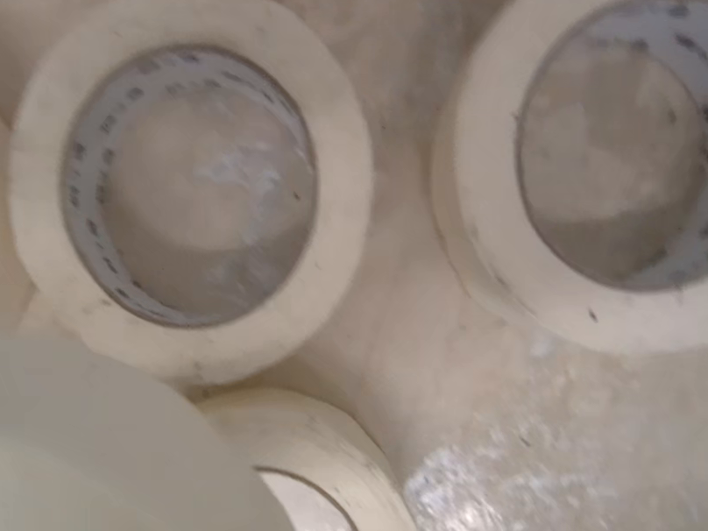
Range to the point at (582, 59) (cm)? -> About 23.4 cm.
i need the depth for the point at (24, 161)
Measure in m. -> About 0.180 m.
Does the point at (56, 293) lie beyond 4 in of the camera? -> Yes.
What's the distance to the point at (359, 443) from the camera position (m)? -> About 0.200 m.
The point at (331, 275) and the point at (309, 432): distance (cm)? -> About 4.8 cm.
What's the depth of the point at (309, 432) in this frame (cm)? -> About 19.0 cm.
